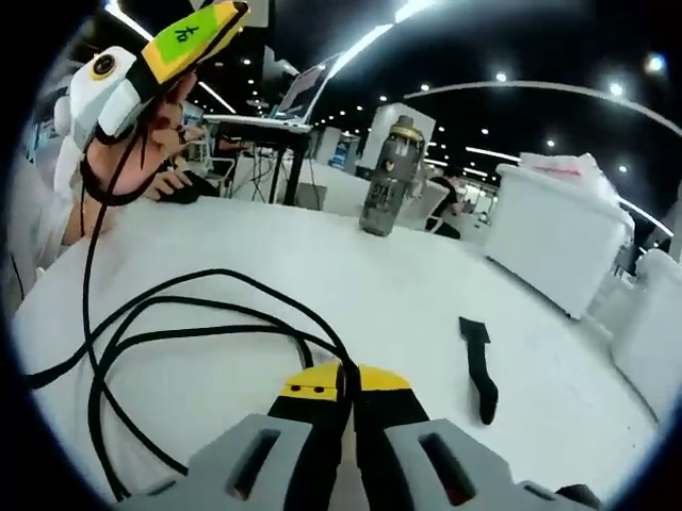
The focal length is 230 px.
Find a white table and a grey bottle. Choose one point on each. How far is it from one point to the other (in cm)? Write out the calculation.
White table: at (352, 266), depth ~ 28.3 cm
Grey bottle: at (389, 181), depth ~ 40.5 cm
Difference in the image plane ~ 16.9 cm
Depth difference = 40.5 - 28.3 = 12.2 cm
Total distance = sqrt(difference in the image plane**2 + depth difference**2) = sqrt(16.9**2 + 12.2**2) = 20.8 cm
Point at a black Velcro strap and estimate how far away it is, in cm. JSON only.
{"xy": [480, 367], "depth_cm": 15.4}
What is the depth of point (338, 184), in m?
2.04
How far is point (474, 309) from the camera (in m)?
0.27
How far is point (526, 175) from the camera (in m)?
0.42
